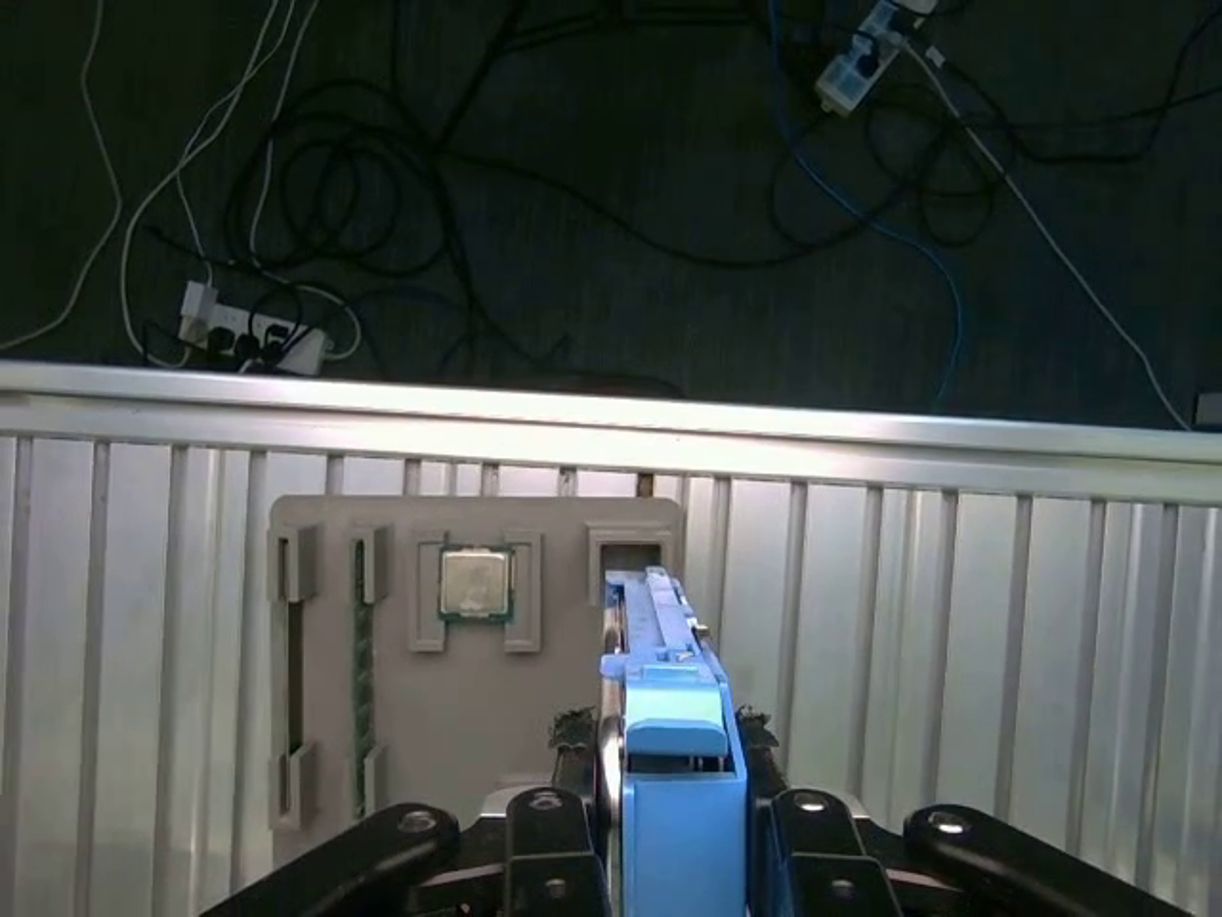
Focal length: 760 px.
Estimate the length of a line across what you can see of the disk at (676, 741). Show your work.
Physical size ≈ 2.5 cm
Edge pixels: (602, 741), (743, 741)
Apparent size = 743 - 602 = 141 px
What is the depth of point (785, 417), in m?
0.39
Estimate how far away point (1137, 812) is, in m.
0.40
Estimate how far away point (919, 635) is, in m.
0.39
